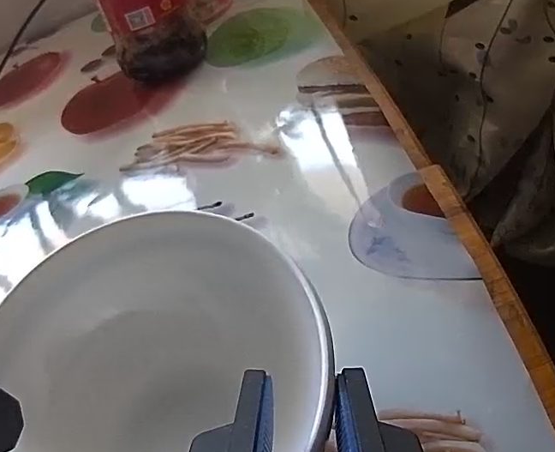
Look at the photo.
Input: For the log: distance between the spot at pixel 179,360 and the spot at pixel 409,153? Use meters.
Output: ~0.142 metres
Input: How far away from the viewer does the spot at pixel 265,250 sit? Use meters.
Output: Its depth is about 0.141 metres.
Input: Camera-to-spot at pixel 441,273 range? Use meters.
Output: Maybe 0.188 metres.
Input: please estimate depth for the spot at pixel 31,399
Use meters.
Output: About 0.148 metres from the camera.
Input: How far does the camera sit from the spot at pixel 179,360? Use meters.
Output: The depth is 0.160 metres.
Input: For my depth test, please say which of the spot at pixel 426,352 and the spot at pixel 409,153 is the farther object.
Output: It's the spot at pixel 409,153.
Input: Tell me the distance from the viewpoint to the spot at pixel 402,102. Use meters.
Output: I'd say 0.458 metres.
